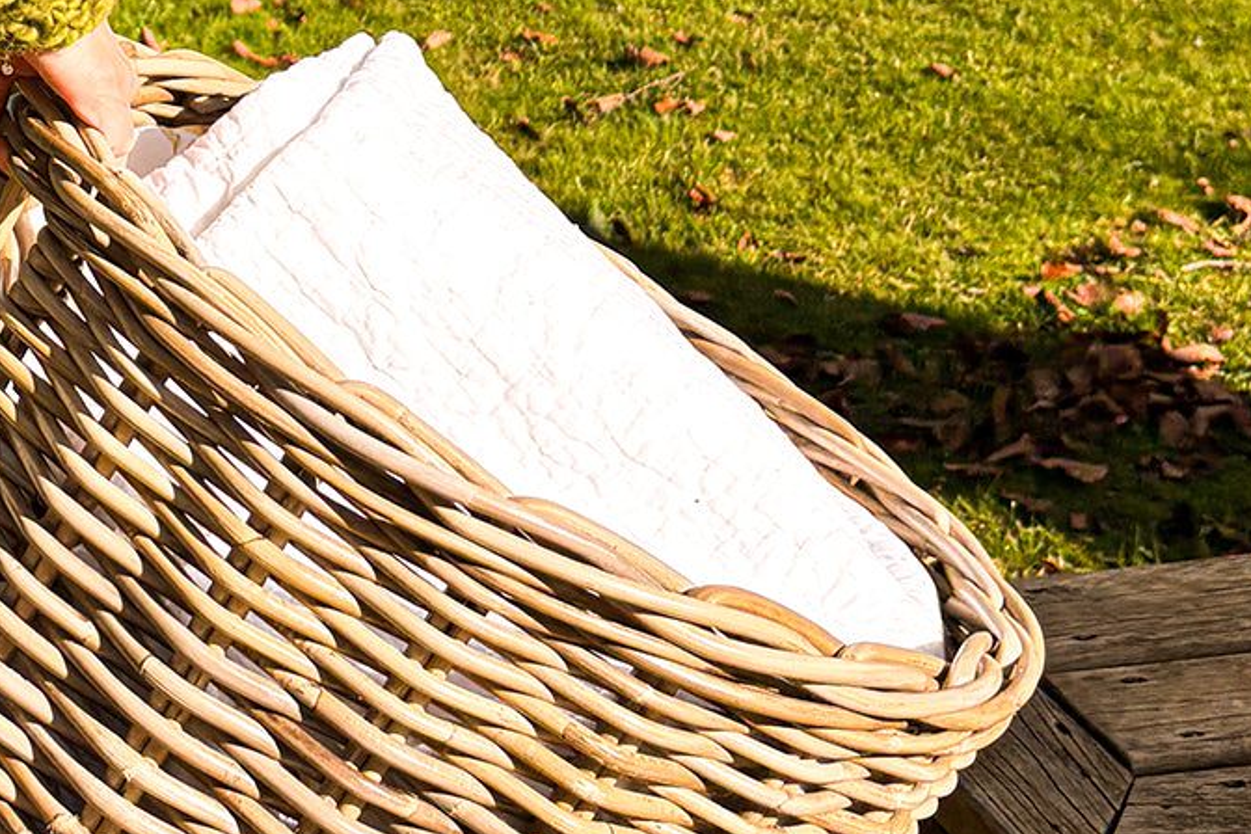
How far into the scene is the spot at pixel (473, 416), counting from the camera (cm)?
156.4
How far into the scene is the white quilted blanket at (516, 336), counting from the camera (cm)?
156.4
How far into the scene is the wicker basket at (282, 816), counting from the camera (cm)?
142.8
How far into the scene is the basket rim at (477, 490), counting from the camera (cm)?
138.5
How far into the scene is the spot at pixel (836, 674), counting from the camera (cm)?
139.5
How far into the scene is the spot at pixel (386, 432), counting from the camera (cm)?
139.2
